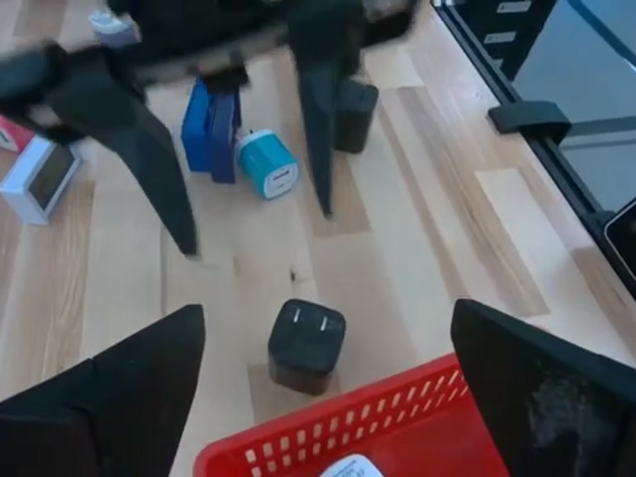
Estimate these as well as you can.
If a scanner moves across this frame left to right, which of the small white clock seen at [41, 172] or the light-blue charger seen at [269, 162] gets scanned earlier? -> The small white clock
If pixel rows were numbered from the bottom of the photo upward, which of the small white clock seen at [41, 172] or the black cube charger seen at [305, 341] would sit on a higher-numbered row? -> The small white clock
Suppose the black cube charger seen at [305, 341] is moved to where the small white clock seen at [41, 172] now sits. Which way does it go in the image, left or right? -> Left
